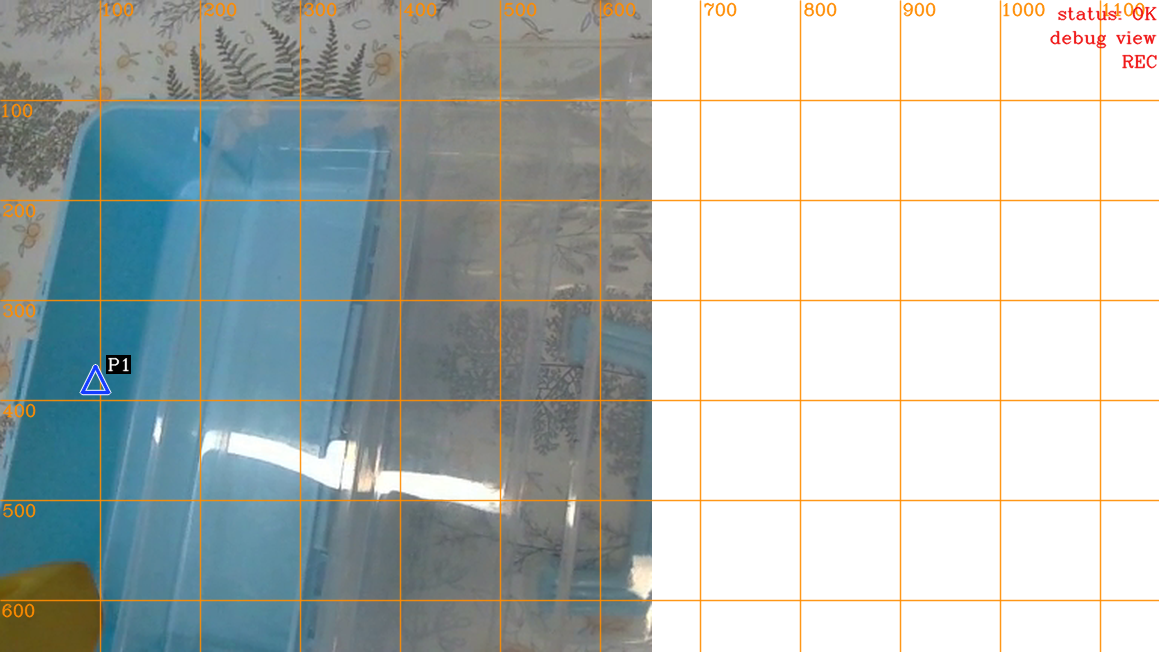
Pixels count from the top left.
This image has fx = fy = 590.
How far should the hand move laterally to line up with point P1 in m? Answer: 0.149 left
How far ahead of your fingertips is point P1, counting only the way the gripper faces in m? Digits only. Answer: 0.203
